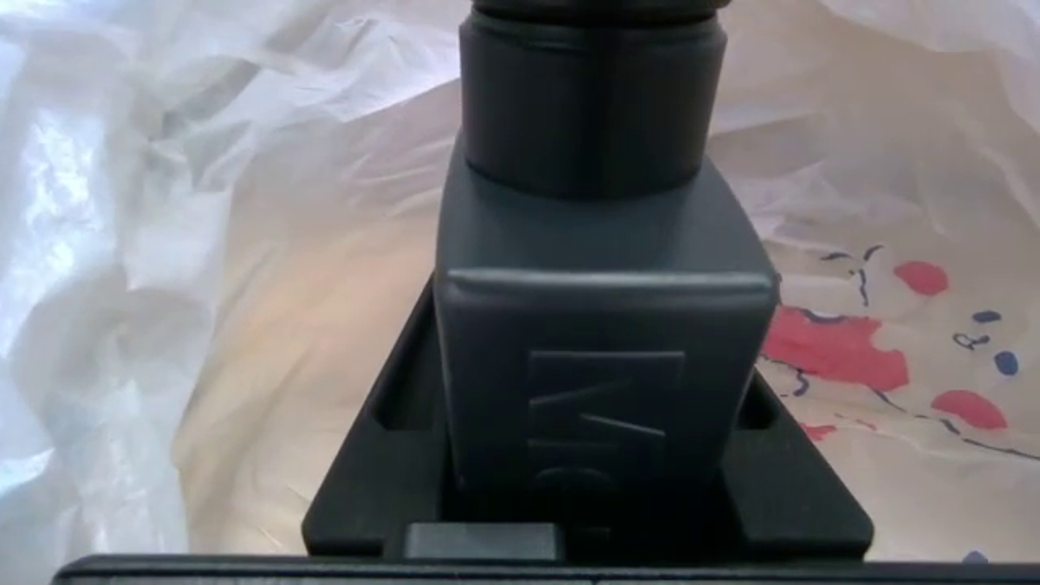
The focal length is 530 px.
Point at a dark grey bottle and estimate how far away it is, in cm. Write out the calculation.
Pixel: (605, 277)
Endpoints: (437, 254), (764, 254)
Apparent size = 764 − 437 = 327 px
Actual size ≈ 3.5 cm
Distance = focal length × actual size / apparent size = 530 × 3.5 / 327 = 5.7 cm
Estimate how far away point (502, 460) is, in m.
0.067
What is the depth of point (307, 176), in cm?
15.3
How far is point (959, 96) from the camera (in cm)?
14.0
